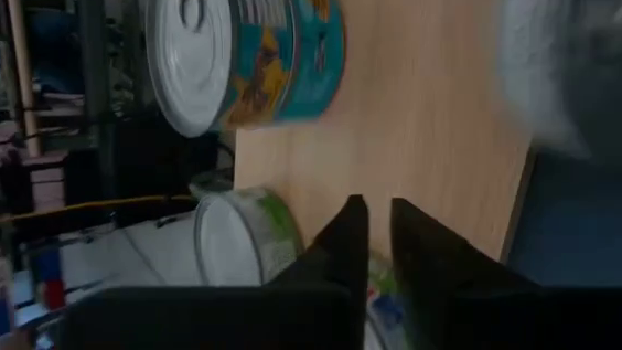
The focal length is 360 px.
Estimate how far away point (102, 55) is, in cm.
205.0
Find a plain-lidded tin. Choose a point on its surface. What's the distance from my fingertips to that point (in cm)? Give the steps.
Where the fingertips would meet: at (385, 216), depth ≈ 11.0 cm
Plain-lidded tin: at (245, 31), depth ≈ 13.7 cm
Forward = object depth − fingertip depth = 13.7 − 11.0 = 2.7 cm
Right of the fingertips ≈ -5.1 cm
Down from the fingertips ≈ -6.6 cm
Distance = √(forward² + right² + down²) = √(2.7² + (-5.1)² + (-6.6)²) = 8.8 cm
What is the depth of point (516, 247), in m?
0.17
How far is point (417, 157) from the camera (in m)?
0.16
